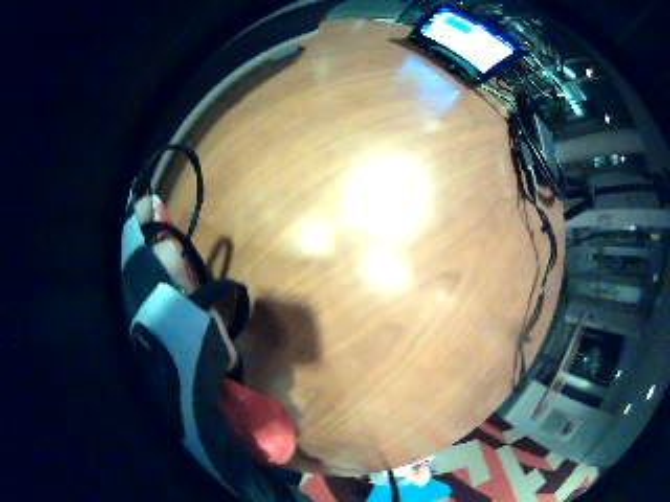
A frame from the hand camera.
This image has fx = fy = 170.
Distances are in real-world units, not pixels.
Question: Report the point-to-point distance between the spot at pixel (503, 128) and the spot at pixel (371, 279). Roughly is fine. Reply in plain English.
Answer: Between the spot at pixel (503, 128) and the spot at pixel (371, 279), the distance is 24 cm.

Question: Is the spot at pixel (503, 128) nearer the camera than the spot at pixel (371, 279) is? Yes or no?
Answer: no

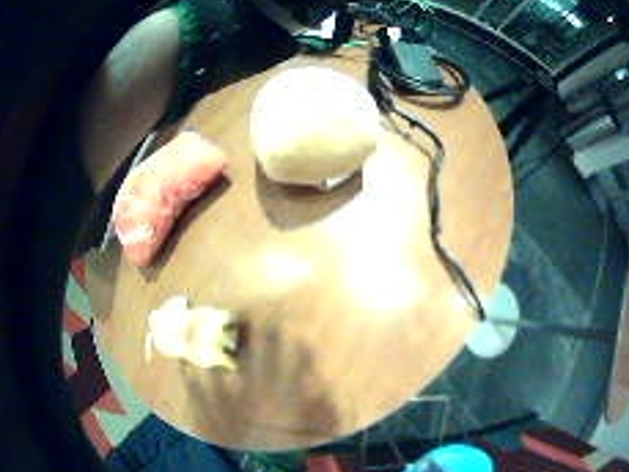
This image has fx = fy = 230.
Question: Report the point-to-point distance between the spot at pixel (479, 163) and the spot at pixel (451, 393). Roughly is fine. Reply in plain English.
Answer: Between the spot at pixel (479, 163) and the spot at pixel (451, 393), the distance is 128 cm.

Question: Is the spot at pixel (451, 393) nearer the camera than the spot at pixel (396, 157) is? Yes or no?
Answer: no

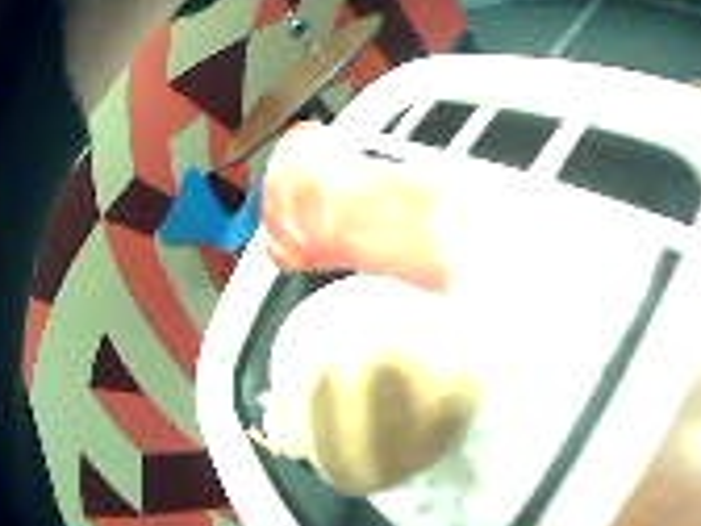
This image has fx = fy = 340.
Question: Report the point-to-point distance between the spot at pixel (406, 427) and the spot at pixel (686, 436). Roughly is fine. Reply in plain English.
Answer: Between the spot at pixel (406, 427) and the spot at pixel (686, 436), the distance is 18 cm.

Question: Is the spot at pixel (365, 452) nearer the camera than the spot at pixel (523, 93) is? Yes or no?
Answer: yes

